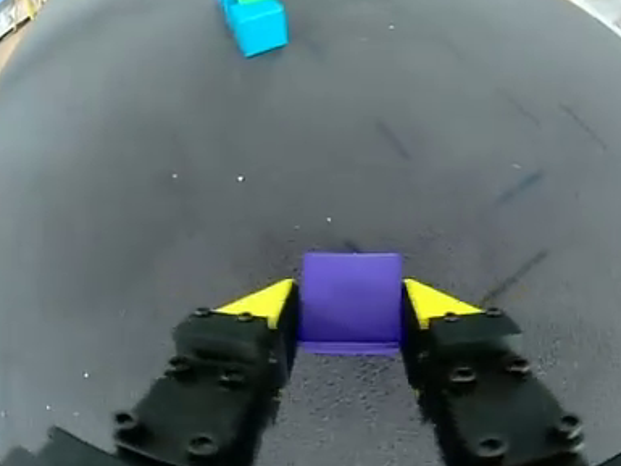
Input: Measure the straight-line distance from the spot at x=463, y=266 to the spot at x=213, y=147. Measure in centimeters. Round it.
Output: About 13cm, straight-line.
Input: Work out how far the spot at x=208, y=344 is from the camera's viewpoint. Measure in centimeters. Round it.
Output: Its depth is about 8cm.
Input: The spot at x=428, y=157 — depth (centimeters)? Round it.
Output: Around 15cm.
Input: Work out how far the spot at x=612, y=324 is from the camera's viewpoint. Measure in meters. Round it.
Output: 0.10m, roughly.
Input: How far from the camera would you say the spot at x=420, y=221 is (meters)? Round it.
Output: Its depth is about 0.14m.
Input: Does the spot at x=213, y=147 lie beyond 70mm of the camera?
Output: Yes
